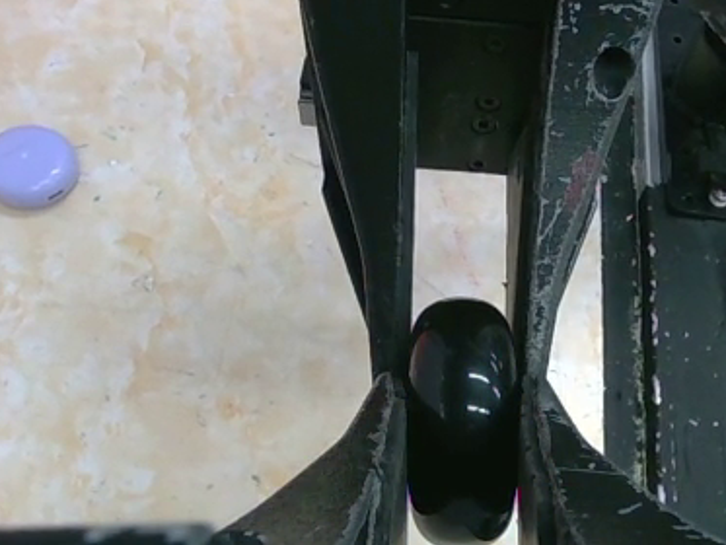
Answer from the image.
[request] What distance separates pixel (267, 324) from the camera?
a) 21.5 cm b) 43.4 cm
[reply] b) 43.4 cm
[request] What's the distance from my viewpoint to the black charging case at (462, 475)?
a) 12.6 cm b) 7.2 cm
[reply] a) 12.6 cm
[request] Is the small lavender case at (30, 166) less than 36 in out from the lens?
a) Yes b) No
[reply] a) Yes
